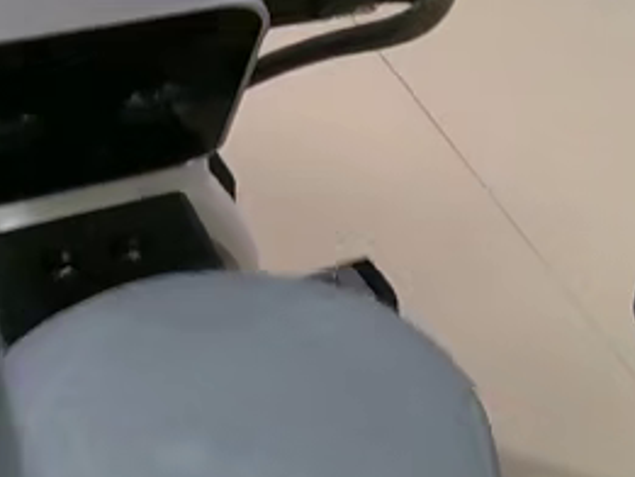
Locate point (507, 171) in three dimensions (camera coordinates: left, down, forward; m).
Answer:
(-0.087, -0.031, 0.450)

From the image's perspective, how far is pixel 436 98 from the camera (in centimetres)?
50.3

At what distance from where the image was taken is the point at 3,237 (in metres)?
0.12

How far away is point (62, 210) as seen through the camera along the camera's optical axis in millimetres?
130

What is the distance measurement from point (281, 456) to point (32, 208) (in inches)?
2.62

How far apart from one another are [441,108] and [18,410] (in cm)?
43.1

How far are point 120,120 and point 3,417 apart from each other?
0.05 meters

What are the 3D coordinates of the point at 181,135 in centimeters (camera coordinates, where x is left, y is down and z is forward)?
(1.8, -1.4, 12.6)

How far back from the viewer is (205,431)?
0.08m

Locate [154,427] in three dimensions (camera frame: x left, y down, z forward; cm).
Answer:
(1.3, 1.5, 7.8)

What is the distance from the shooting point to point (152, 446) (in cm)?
7.6

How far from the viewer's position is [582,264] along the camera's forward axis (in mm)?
395

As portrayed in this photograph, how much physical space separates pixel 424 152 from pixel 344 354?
1.264 feet

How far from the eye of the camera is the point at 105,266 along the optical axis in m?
0.13

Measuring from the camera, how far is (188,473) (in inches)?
2.91

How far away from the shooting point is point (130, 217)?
131 millimetres
